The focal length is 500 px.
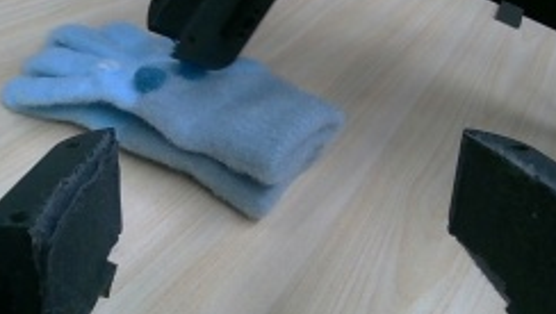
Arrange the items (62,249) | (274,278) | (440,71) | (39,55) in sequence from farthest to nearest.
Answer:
(440,71) > (39,55) > (274,278) > (62,249)

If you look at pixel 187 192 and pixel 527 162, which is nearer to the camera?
pixel 527 162

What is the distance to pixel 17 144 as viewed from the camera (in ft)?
0.610

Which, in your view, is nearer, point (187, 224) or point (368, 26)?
point (187, 224)

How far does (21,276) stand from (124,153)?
139 mm

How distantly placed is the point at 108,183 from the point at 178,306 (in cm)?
8.3

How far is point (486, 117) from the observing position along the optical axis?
0.986ft

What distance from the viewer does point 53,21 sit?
248 millimetres

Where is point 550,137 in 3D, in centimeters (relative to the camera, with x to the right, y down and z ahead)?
(16.1, -1.2, 30.3)

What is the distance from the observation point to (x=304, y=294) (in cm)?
17.7

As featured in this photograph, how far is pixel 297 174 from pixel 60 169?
0.453ft

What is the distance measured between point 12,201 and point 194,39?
0.385 feet

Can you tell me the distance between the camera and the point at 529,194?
8.2cm

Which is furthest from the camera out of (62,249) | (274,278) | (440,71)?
(440,71)

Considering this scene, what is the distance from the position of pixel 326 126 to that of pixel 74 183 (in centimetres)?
14.0

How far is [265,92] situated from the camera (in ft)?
0.659

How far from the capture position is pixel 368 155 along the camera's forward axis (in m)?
0.243

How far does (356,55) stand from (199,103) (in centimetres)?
15.3

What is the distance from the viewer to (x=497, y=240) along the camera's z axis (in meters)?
0.089

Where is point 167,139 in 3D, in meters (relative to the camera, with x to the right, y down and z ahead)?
(-0.043, -0.007, 0.188)

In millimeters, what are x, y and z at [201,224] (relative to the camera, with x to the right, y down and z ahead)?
(-29, 25, 185)

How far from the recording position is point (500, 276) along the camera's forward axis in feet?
0.293

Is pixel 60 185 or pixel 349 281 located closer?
pixel 60 185
